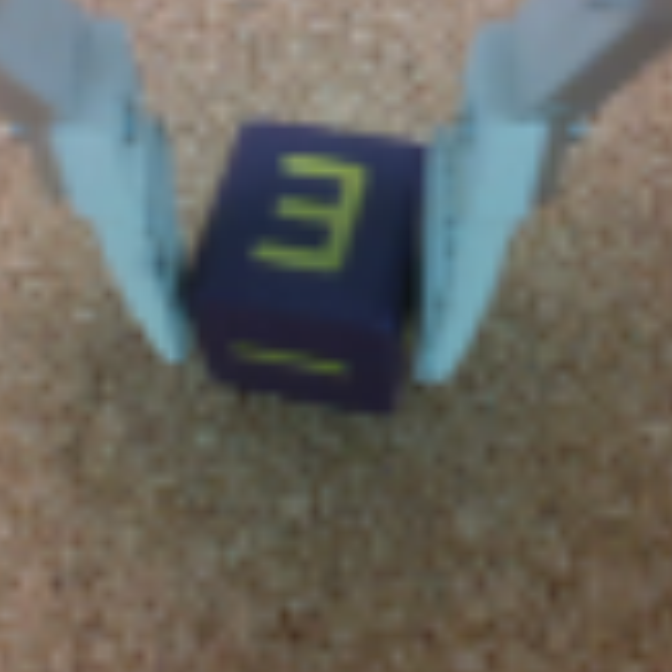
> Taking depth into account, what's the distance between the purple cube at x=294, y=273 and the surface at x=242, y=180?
Approx. 2.1 centimetres
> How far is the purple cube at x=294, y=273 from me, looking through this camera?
Approx. 17.1 centimetres
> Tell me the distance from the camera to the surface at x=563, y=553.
Approx. 18.0 centimetres
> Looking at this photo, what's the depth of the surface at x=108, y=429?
Approx. 19.5 centimetres
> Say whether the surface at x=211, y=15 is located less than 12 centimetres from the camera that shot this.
No
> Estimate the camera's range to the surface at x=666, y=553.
Approx. 18.0 centimetres
